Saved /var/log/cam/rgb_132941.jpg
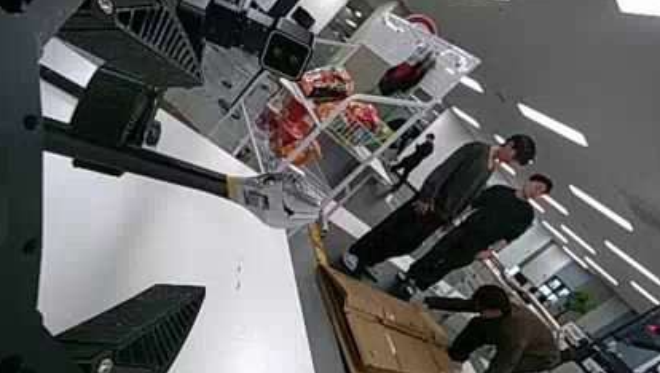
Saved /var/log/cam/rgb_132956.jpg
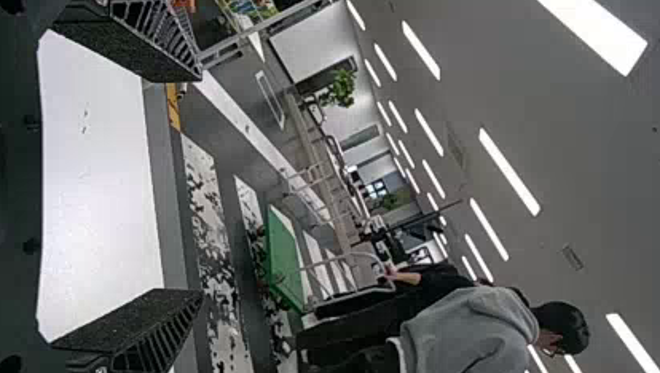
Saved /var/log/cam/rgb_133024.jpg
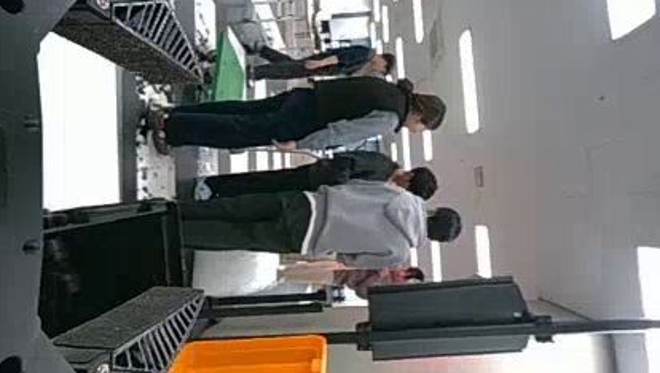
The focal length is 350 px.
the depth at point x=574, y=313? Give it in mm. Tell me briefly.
It's about 2530 mm away.
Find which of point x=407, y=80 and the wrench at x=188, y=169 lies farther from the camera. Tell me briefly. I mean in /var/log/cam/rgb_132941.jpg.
Point x=407, y=80.
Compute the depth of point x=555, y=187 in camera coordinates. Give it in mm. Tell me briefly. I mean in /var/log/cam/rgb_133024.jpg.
Looks like 2676 mm.
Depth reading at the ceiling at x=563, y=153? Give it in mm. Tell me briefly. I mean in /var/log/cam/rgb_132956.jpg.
The depth is 2971 mm.
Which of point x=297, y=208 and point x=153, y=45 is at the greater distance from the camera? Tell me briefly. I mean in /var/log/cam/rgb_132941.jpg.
It would be point x=297, y=208.
